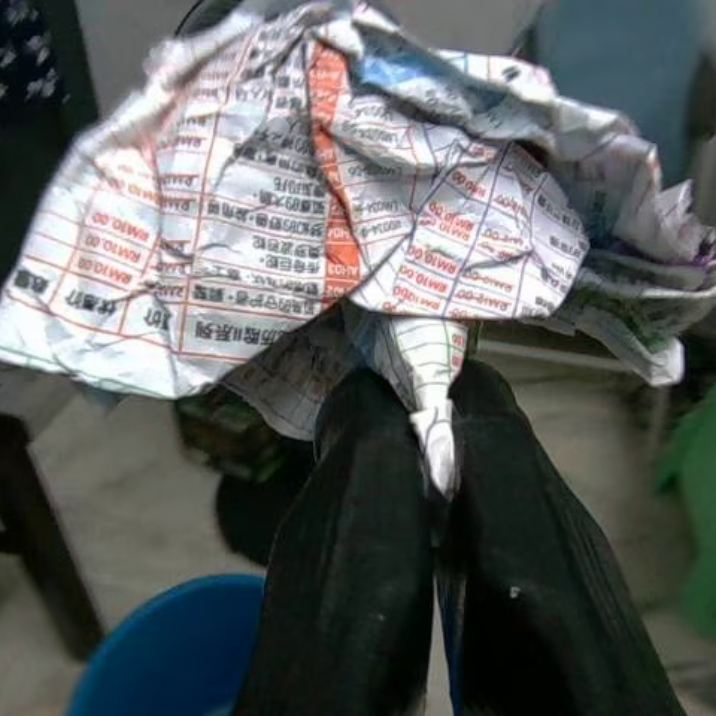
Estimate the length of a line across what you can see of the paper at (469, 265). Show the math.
Actual size ≈ 11.7 cm
Opposite edges: (63, 162), (693, 322)
Size in pixels = √((693 − 63)² + (322 − 162)²) = 650 px
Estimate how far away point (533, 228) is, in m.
0.097
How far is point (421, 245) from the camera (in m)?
0.092
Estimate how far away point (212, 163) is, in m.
0.098
